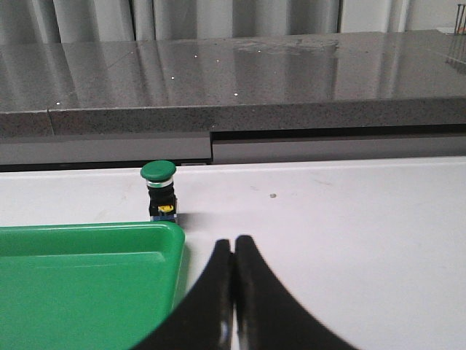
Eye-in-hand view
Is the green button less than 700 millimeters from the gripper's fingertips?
Yep
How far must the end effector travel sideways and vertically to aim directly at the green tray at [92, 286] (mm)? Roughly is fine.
Left 137 millimeters / down 159 millimeters
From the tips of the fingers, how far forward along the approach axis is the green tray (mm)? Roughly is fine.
187 millimeters
